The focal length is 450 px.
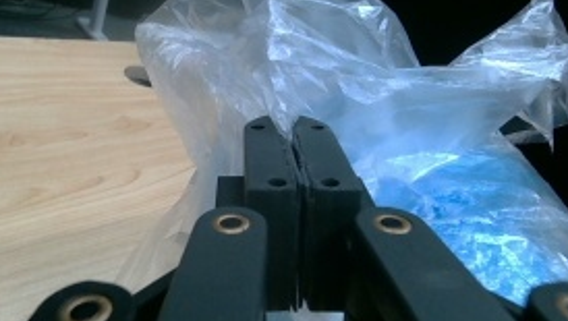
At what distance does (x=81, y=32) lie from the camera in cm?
183.5

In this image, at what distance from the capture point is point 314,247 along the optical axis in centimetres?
8.2

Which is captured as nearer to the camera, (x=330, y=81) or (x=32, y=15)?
(x=330, y=81)

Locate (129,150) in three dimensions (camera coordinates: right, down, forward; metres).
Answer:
(-0.136, -0.009, 0.385)

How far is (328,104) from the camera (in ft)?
0.484

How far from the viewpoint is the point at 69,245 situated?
0.285 m

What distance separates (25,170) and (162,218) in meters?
0.107

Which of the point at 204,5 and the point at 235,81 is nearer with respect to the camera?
the point at 235,81

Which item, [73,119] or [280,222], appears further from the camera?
[73,119]

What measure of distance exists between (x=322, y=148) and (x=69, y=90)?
0.392 metres

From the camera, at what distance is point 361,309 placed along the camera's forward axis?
0.076 metres

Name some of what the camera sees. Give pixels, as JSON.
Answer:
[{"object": "bag", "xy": [318, 44]}]

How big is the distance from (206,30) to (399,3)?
1.282 metres

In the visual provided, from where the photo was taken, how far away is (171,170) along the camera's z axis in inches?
15.24

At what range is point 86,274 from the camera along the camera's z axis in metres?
0.274

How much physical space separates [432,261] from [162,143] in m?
0.374

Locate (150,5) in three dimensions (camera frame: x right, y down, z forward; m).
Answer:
(-0.690, -0.802, 2.217)

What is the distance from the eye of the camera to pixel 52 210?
30.0 cm
